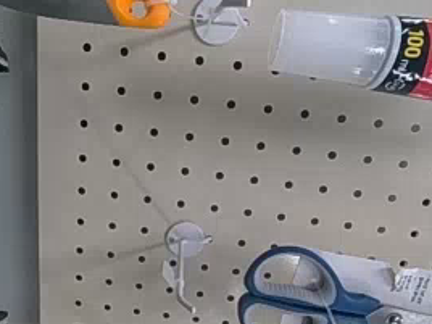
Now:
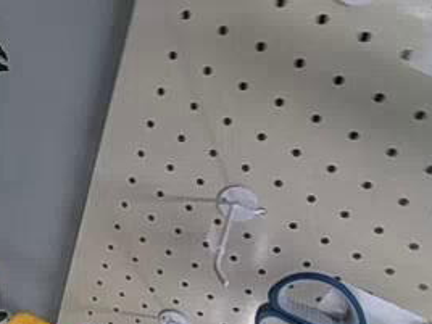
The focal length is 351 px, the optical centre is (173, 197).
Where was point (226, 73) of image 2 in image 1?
[136, 125]
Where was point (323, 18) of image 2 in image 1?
[200, 59]
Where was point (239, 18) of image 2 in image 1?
[132, 77]
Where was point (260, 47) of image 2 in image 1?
[157, 96]
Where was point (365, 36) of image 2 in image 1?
[238, 65]
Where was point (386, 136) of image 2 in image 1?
[285, 138]
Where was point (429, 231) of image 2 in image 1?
[354, 207]
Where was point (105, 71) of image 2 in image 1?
[26, 156]
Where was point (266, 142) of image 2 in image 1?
[191, 174]
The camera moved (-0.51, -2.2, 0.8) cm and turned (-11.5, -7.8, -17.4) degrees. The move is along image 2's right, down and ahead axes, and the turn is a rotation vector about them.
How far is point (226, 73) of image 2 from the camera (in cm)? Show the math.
Match in image 1: (136, 125)
Lens distortion: small
Without the rotation = (136, 125) rotated by (11.5, 7.8, 17.4) degrees = (218, 47)
Disparity in y = 47 − 73 = -26 px
Pixels from centre = 47 − 197 = -150 px
Depth = (focal length × move down − pixels from centre × move ahead) ÷ disparity = (351 × (-2.2) − (-150) × 0.8) ÷ (-26) = (-772.2 − (-120)) ÷ (-26) = -652.2 ÷ (-26) = 25.1 cm
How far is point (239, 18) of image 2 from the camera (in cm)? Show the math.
Match in image 1: (132, 77)
Lens distortion: small
Without the rotation = (132, 77) rotated by (11.5, 7.8, 17.4) degrees = (231, -8)
Disparity in y = -8 − 18 = -26 px
Pixels from centre = -8 − 197 = -205 px
Depth = (focal length × move down − pixels from centre × move ahead) ÷ disparity = (351 × (-2.2) − (-205) × 0.8) ÷ (-26) = (-772.2 − (-164)) ÷ (-26) = -608.2 ÷ (-26) = 23.4 cm
